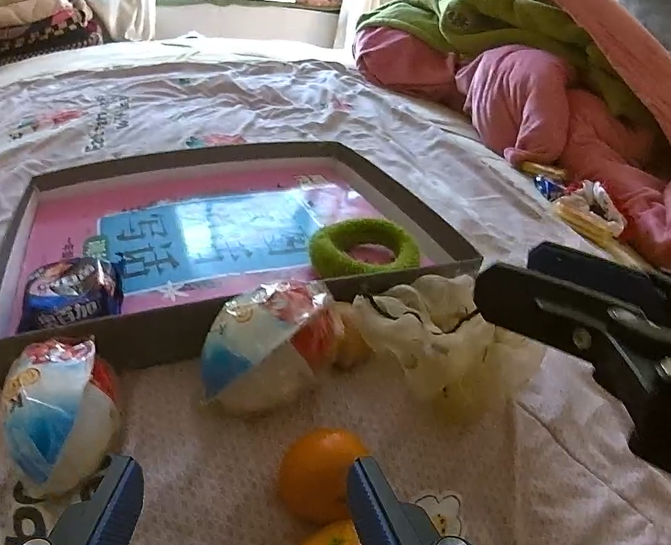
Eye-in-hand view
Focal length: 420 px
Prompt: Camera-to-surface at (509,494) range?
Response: 17.2 centimeters

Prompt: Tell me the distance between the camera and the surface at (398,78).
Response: 94.4 centimeters

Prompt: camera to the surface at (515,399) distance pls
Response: 22.0 centimeters

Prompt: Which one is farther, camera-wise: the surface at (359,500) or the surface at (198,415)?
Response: the surface at (198,415)

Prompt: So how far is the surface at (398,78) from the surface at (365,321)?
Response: 90.7 centimeters

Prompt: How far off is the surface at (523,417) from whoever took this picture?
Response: 21.1 centimeters

